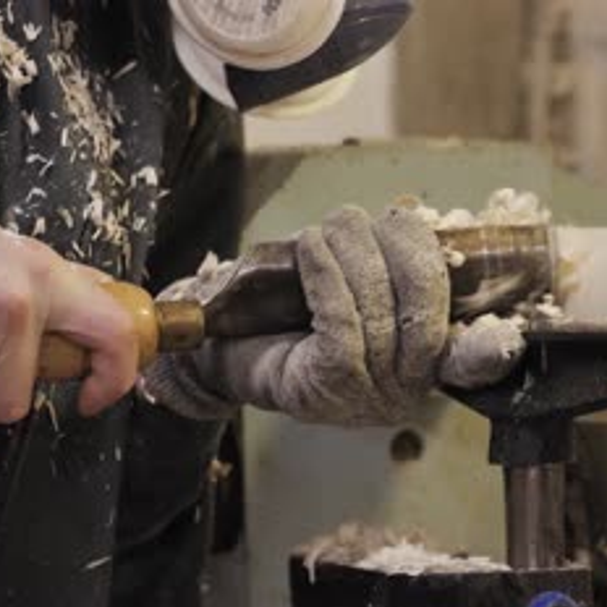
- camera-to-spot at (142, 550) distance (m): 1.93
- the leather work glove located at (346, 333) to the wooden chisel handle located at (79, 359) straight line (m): 0.14
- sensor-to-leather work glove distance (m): 1.61
